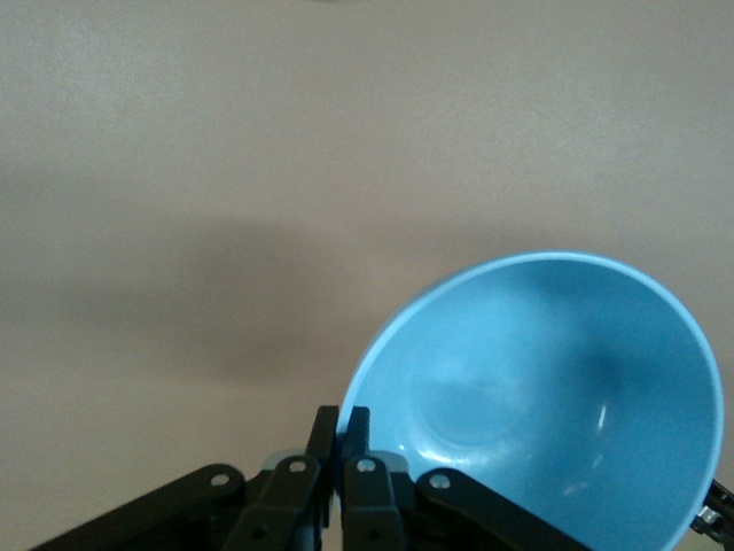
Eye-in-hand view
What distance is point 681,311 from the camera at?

Looking through the camera, point 681,311 is about 14.7 cm away.

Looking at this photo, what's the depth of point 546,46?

Relative to the camera, point 546,46 sits at a depth of 35.0 cm.

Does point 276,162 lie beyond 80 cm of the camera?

no

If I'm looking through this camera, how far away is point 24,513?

Measured from the camera, point 24,513 is 40.2 cm away.

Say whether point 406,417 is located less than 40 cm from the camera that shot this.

yes

